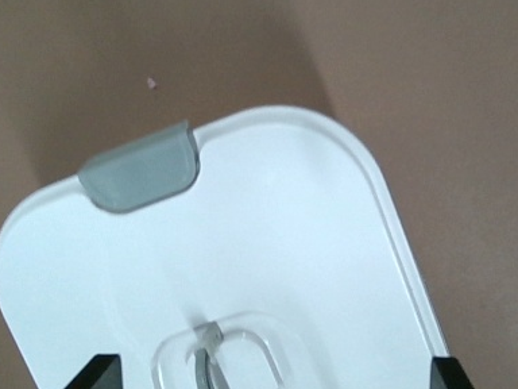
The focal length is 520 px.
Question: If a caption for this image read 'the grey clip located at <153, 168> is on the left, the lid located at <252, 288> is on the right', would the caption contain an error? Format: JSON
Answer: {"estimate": "no"}

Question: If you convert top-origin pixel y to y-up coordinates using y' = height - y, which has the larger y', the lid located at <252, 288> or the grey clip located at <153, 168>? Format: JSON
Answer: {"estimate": "the grey clip"}

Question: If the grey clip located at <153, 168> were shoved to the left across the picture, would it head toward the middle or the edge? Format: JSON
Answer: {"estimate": "the edge"}

